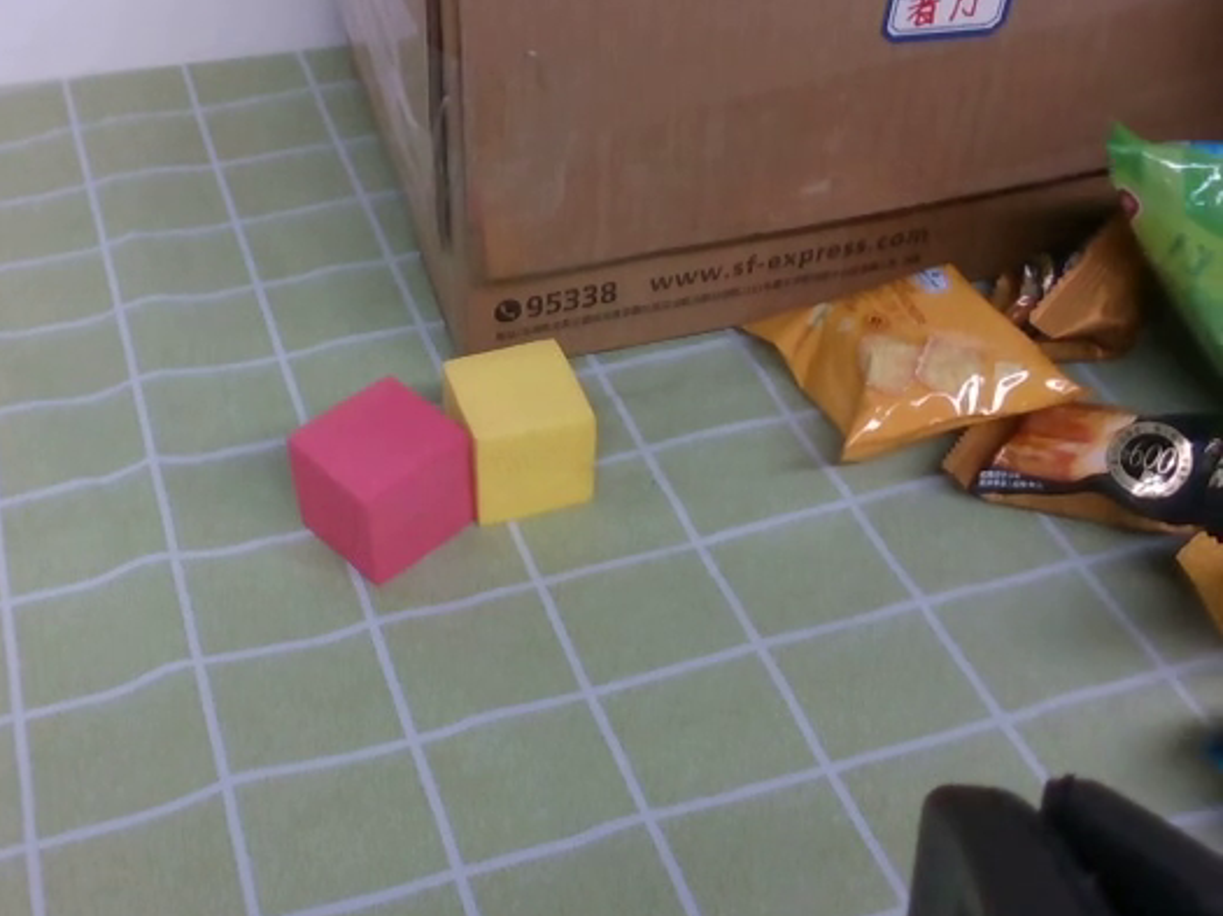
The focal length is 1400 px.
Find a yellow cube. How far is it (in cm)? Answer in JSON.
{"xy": [522, 427], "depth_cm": 39.9}
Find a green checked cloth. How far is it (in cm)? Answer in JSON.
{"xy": [85, 656], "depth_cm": 39.3}
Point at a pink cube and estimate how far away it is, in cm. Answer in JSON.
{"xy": [380, 478], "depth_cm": 38.6}
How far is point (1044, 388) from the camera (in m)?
0.42
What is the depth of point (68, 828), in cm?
35.5
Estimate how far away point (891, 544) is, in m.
0.41
